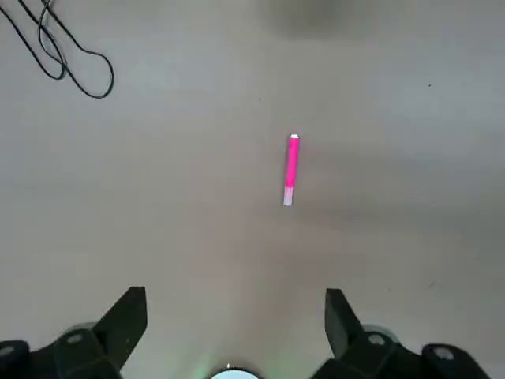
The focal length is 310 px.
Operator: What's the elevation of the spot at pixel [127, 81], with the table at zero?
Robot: It's 0.000 meters up.
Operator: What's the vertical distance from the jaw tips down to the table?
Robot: The drop is 0.433 meters.
